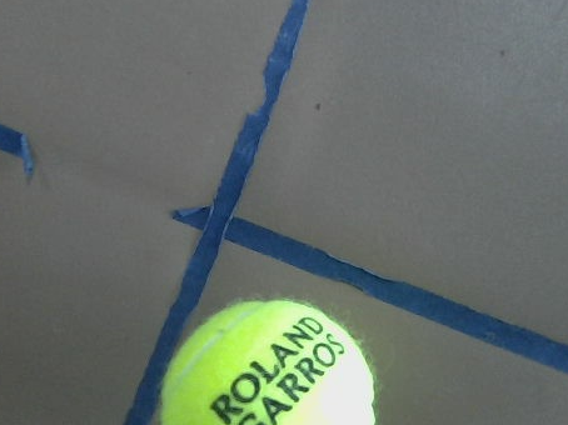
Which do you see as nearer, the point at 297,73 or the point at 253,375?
the point at 253,375

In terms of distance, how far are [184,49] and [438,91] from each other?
0.10 metres

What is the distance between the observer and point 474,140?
0.22 m

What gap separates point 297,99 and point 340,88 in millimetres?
18

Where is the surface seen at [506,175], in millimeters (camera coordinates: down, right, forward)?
(-14, 85, 215)

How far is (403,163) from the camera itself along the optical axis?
22.2 centimetres

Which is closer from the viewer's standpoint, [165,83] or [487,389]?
[487,389]

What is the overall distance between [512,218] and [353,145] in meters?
0.07

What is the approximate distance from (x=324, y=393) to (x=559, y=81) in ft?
0.48

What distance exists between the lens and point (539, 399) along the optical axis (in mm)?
209

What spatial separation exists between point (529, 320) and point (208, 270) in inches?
4.92

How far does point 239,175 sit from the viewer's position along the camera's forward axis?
23.3cm

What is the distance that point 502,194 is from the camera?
0.21 metres

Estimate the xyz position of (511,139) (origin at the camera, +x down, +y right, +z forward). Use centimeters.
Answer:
(-2.8, 8.7, 21.5)

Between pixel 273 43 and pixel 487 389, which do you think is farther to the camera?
pixel 273 43

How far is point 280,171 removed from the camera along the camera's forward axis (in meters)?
0.23

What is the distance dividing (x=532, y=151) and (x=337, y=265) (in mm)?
86

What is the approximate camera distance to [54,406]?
0.793ft

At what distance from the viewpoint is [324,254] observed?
225 millimetres

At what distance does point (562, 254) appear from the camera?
0.690ft

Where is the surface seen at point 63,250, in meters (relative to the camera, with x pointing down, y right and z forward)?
(0.016, -0.090, 0.244)

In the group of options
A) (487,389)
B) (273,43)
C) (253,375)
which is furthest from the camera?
(273,43)

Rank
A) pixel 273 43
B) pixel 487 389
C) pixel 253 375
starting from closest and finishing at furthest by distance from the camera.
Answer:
1. pixel 253 375
2. pixel 487 389
3. pixel 273 43
